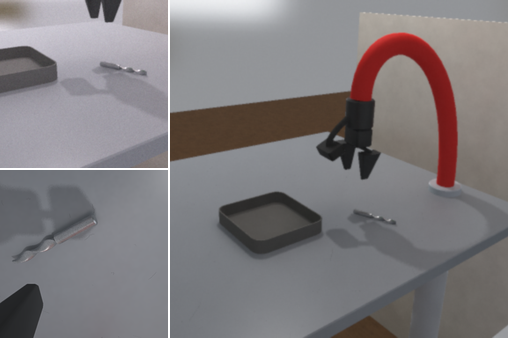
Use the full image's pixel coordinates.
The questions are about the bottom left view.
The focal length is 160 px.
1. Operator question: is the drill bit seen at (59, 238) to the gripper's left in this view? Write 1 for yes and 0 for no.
1
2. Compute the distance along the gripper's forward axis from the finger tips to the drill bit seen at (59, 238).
Depth-wise, along the approach, the drill bit seen at (59, 238) lies in front of the fingers by 0.087 m.
